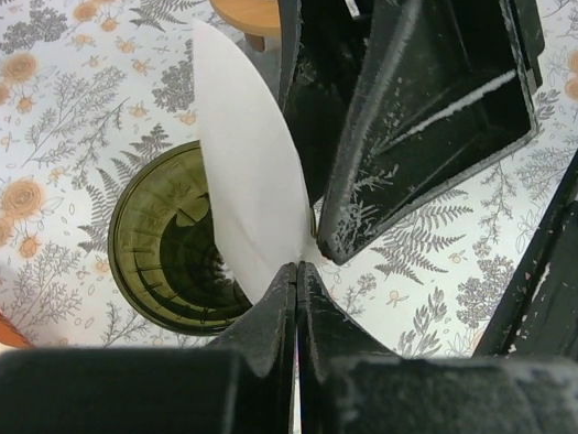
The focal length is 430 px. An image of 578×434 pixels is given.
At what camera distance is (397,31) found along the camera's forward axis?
12.1 cm

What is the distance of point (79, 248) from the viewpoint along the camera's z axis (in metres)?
0.441

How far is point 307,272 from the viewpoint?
133mm

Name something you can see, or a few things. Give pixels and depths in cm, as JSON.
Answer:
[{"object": "folded white coffee filter", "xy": [248, 174], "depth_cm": 16.1}]

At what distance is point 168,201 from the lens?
0.250 m

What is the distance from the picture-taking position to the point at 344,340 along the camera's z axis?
83 millimetres

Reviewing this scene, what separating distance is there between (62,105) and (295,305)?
493 mm

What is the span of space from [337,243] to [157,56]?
0.463 m

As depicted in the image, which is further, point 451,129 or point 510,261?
point 510,261

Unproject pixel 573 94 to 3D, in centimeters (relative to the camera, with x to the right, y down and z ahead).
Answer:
(32.6, -14.1, 48.2)

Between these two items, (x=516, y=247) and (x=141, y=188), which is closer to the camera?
(x=141, y=188)

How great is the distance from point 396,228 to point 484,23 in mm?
318

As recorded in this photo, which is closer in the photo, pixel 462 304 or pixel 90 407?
pixel 90 407

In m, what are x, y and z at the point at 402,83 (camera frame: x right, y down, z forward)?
(0.035, -0.041, 0.131)

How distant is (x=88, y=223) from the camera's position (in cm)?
45.0

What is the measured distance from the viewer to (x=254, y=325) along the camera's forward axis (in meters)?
0.092

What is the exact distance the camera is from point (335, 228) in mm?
135

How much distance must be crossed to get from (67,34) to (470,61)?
0.542 m
